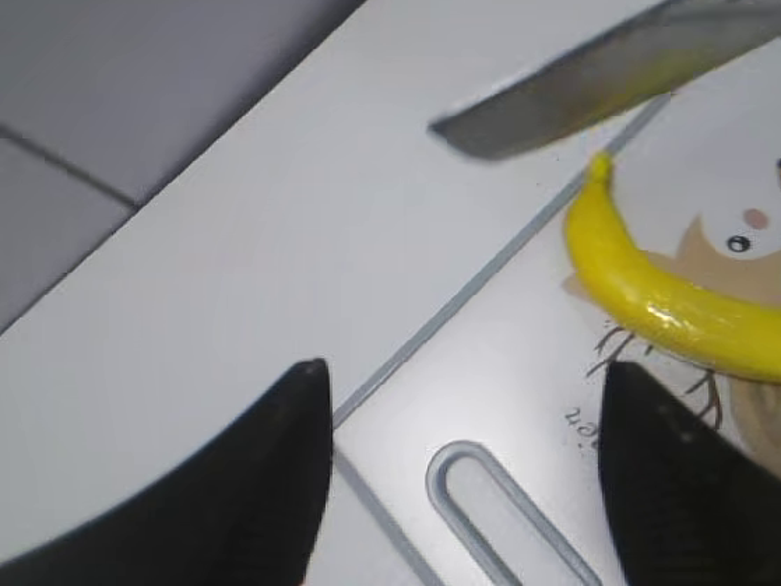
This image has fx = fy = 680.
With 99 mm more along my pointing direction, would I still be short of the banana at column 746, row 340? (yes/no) yes
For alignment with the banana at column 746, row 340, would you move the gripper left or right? right
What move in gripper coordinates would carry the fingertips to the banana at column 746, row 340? 130 mm right, 84 mm down, 174 mm forward
